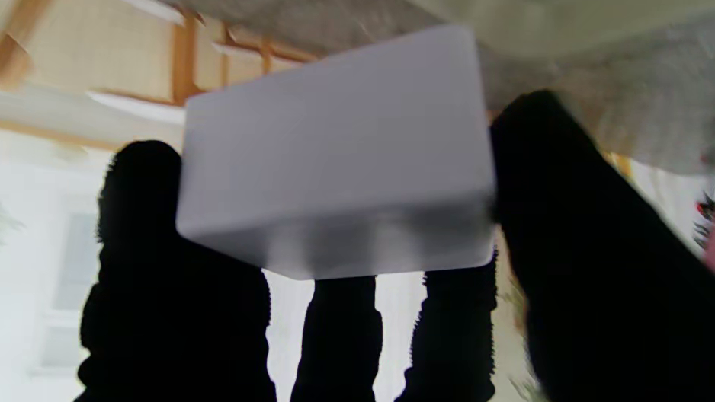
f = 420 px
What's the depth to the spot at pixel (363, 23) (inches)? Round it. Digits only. 18
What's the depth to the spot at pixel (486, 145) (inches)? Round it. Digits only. 3
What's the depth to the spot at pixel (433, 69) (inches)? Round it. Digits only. 3
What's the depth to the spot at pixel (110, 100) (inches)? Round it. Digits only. 16
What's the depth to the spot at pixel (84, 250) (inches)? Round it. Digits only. 14
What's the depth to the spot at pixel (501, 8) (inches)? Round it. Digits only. 15
